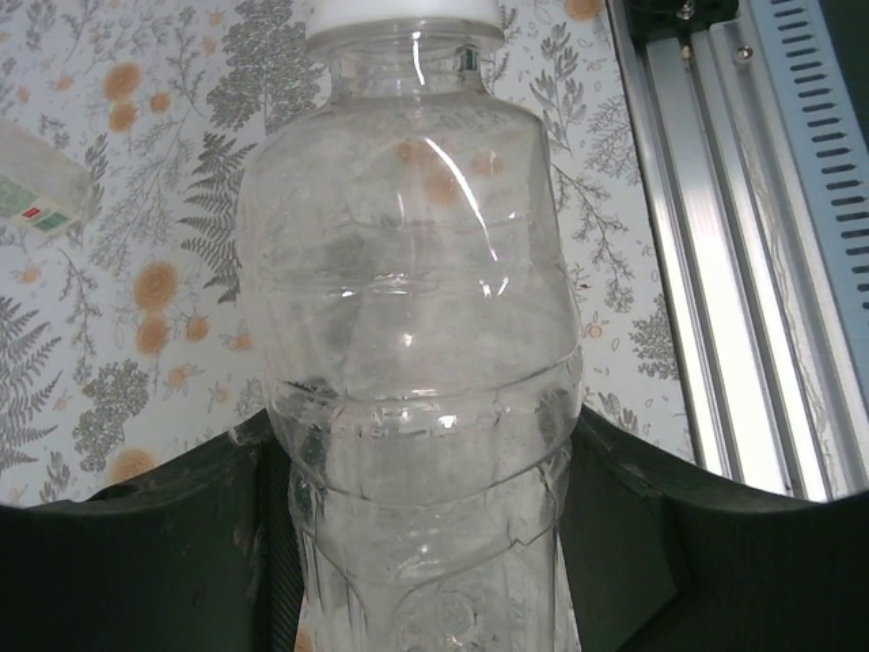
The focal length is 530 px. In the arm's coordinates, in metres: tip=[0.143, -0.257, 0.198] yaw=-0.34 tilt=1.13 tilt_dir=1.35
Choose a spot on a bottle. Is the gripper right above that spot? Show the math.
Bottle: at (409, 298)
Going straight down, the gripper lands at: (433, 394)
Gap right in the picture ≈ 0.016 m (as if seen from straight overhead; perspective puts the point's pixel left of the landing spot)
Gap up in the picture ≈ 0.005 m
Picture right, in the arm's axes = (cos(yaw), sin(yaw)) = (cos(-0.34), sin(-0.34)) = (0.943, -0.333)
Picture up, in the arm's axes = (-sin(yaw), cos(yaw)) = (0.333, 0.943)
Move = gap right · picture right + gap up · picture up = 0.016 · (0.943, -0.333) + 0.005 · (0.333, 0.943) = (0.017, -0.001) m
Target = tip + move = (0.143, -0.257) + (0.017, -0.001) = (0.160, -0.258) m
Length of the move = √(0.017² + (-0.001)²) = 0.017 m
Lined up (within 0.02 m)? 0.017 < 0.02, so yes
